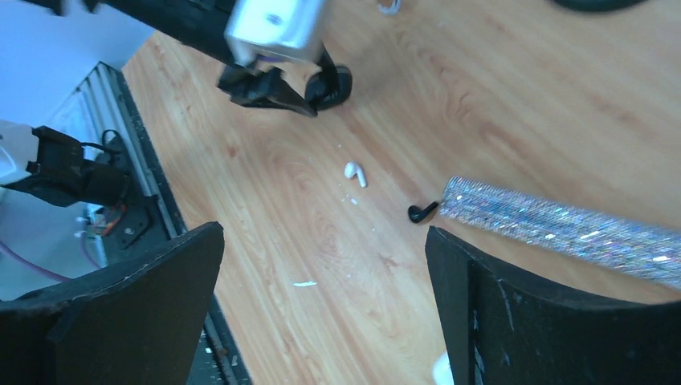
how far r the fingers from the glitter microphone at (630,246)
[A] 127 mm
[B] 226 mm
[B] 226 mm

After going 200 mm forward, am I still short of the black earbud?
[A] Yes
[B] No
[B] No

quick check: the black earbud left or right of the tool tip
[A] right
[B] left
[A] right

